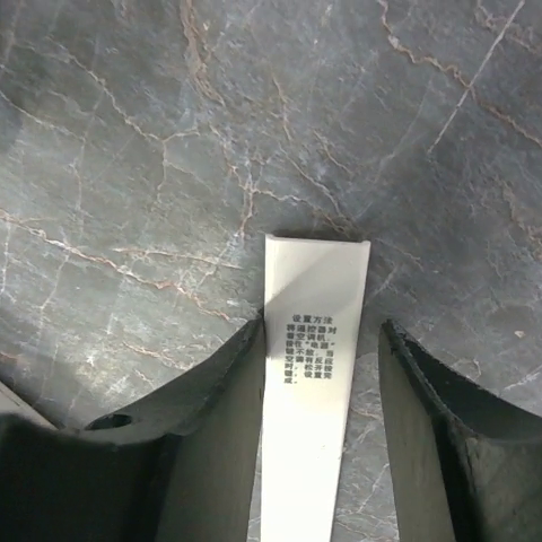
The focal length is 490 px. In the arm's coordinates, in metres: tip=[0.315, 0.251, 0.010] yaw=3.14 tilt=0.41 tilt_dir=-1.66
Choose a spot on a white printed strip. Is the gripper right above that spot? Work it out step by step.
White printed strip: at (314, 287)
Spot straight below the gripper: (322, 327)
Gap right in the image ≈ -0.003 m
Gap up in the image ≈ 0.015 m
Image right, in the arm's axes = (cos(yaw), sin(yaw)) = (cos(3.14), sin(3.14)) = (-1.000, 0.002)
Image up, in the arm's axes = (-sin(yaw), cos(yaw)) = (-0.002, -1.000)
Move = gap right × image right + gap up × image up = -0.003 × (-1.000, 0.002) + 0.015 × (-0.002, -1.000) = (0.003, -0.015) m
Target = tip + move = (0.315, 0.251) + (0.003, -0.015) = (0.318, 0.236) m
Length of the move = √(0.003² + (-0.015)²) = 0.015 m
Lined up (within 0.02 m)? 0.015 < 0.02, so yes
